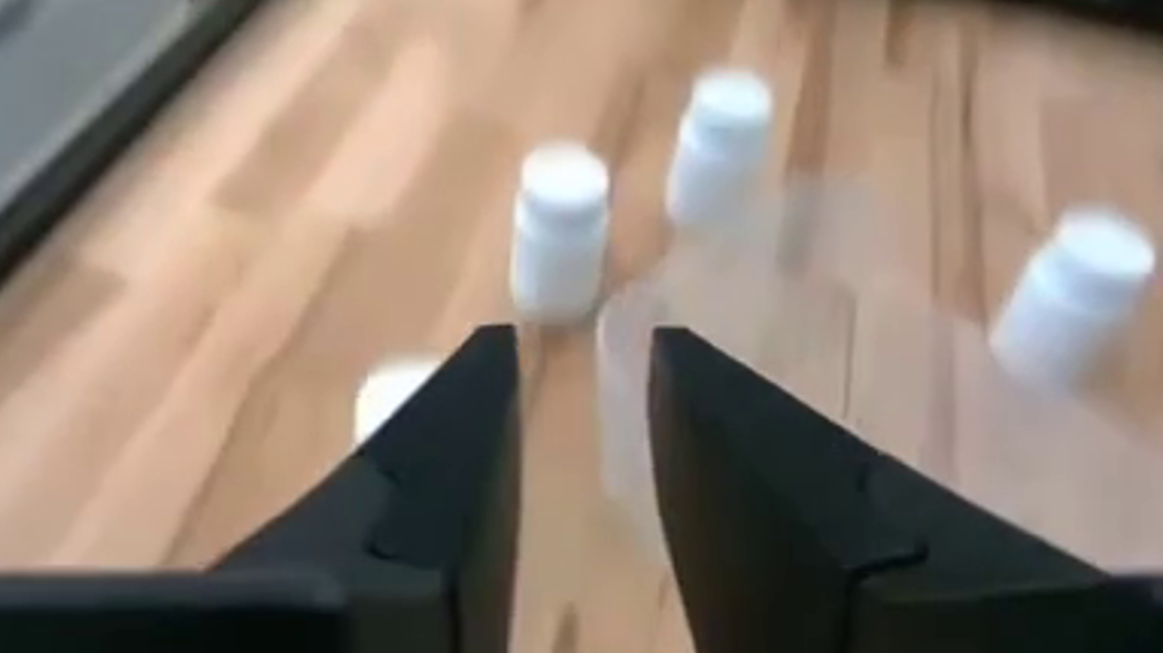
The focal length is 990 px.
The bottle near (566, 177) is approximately 0.040 m in width.
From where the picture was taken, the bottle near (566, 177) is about 0.410 m away.
